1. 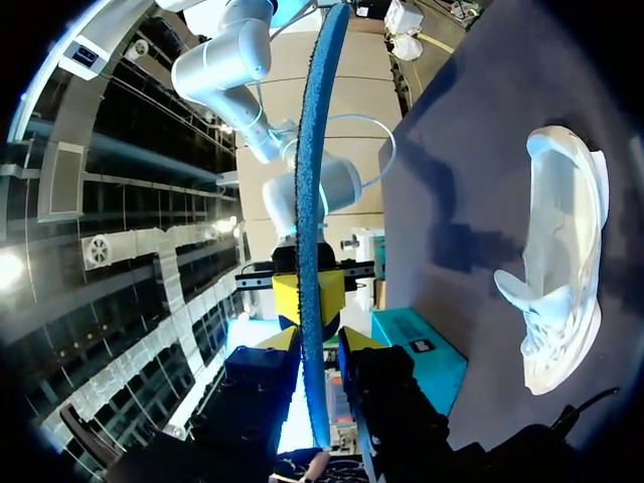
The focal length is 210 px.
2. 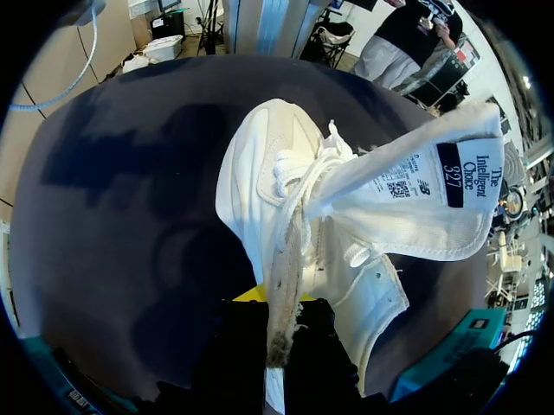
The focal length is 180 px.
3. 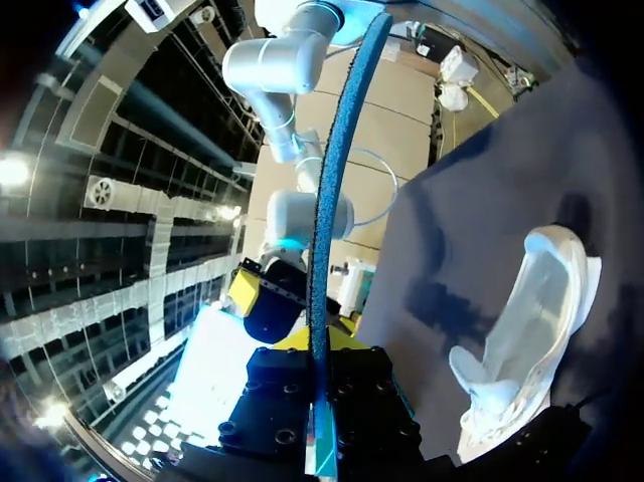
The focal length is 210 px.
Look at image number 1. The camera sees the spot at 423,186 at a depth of 0.54 meters.
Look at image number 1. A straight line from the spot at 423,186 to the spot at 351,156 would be 1.65 meters long.
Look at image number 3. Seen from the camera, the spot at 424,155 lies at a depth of 2.08 meters.
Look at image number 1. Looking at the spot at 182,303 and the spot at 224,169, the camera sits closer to the spot at 182,303.
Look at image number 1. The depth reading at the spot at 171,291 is 4.05 meters.
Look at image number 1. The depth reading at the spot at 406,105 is 1.90 meters.
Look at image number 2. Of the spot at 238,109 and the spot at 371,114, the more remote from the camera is the spot at 371,114.
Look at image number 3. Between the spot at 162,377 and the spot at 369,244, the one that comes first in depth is the spot at 369,244.
